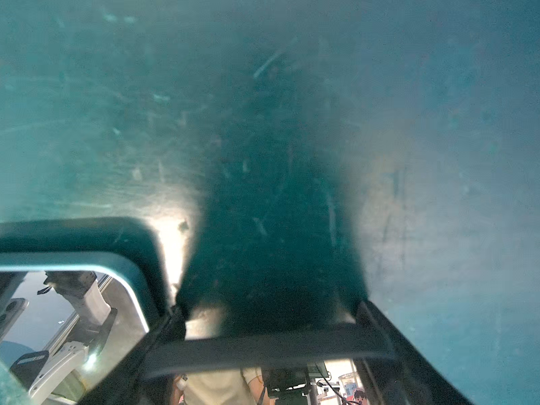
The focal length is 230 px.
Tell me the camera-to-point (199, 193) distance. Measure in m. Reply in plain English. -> About 0.076 metres from the camera.
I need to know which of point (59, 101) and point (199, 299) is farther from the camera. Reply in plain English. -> Point (199, 299) is further.
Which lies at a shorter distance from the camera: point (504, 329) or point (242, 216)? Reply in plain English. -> Pretty sure it's point (242, 216).
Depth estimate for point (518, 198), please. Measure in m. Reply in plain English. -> 0.076 metres from the camera.
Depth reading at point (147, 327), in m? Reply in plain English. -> Depth: 0.086 metres.
